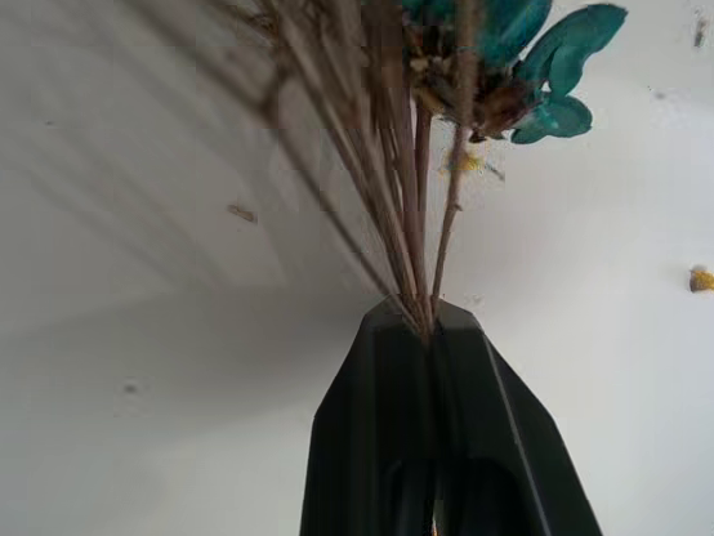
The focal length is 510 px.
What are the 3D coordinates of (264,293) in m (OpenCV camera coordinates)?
(-0.019, 0.005, 0.103)

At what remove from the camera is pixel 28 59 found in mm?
85

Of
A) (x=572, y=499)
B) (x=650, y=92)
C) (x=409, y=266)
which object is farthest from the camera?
(x=650, y=92)

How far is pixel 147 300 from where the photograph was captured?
0.099 metres

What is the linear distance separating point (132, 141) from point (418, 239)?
0.175ft

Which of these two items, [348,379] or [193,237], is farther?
[193,237]

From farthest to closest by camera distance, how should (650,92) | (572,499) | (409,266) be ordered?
1. (650,92)
2. (409,266)
3. (572,499)

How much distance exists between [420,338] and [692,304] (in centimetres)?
10.4

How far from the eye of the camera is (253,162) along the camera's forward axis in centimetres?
9.1

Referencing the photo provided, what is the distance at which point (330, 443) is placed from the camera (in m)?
0.066

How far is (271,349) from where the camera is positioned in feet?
0.344

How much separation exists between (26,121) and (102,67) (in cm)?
1.6

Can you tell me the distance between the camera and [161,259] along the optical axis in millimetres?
98

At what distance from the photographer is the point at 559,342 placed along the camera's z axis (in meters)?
0.129

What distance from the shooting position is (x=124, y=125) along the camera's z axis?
89mm

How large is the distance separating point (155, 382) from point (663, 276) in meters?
0.130

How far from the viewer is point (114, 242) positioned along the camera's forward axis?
95 millimetres

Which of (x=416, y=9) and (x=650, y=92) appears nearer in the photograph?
(x=416, y=9)

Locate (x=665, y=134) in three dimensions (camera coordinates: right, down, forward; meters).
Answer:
(0.075, -0.033, 0.122)

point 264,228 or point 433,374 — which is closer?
point 433,374

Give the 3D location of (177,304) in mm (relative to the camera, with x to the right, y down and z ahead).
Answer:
(-36, 7, 101)

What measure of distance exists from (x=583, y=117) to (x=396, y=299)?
0.049 meters

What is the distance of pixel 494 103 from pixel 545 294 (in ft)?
0.190
